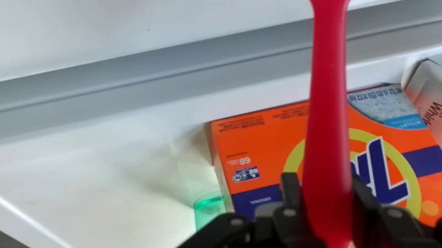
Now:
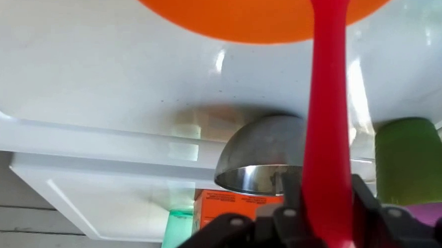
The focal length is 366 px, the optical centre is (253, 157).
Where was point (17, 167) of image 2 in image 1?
out of view
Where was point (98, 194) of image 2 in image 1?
[77, 200]
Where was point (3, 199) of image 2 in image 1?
out of view
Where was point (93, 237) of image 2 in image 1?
out of view
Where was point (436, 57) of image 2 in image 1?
out of view
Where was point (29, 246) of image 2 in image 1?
out of view
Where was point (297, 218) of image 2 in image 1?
on the gripper
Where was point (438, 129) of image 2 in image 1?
out of view
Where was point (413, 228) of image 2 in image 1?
on the gripper
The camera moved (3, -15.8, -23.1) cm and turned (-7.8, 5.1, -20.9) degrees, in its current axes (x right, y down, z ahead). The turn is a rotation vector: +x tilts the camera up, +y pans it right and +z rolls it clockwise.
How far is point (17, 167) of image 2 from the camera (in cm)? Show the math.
Match in image 1: out of view, so can't triangulate
Depth by eye ≈ 51.3 cm
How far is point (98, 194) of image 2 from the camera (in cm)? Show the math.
Match in image 1: (77, 200)
Lens distortion: small
With the camera's turn undone = (77, 200) rotated by (7.8, -5.1, 20.9) degrees = (40, 77)
Shift in y = 77 - 194 = -117 px
Pixels from centre = 77 - 157 = -80 px
Depth = (focal length * move down - pixels from centre * move ahead) / shift = (366 * (-15.8) - (-80) * (-23.1)) / (-117) = (-5782.8 - 1848) / (-117) = -7630.8 / (-117) = 65.2 cm
